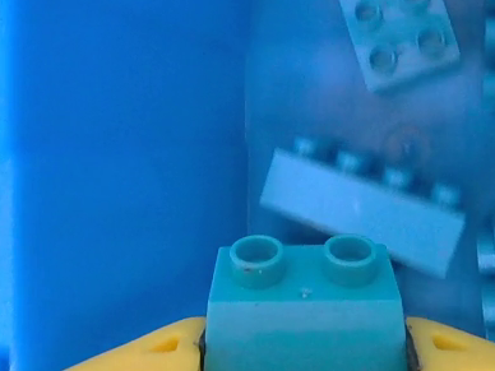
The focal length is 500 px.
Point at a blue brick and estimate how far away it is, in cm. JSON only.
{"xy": [332, 195], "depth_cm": 15.7}
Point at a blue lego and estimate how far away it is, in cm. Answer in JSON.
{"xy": [302, 319], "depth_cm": 7.6}
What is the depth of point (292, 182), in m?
0.161
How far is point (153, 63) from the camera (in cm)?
14.2
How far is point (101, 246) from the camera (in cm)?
12.5
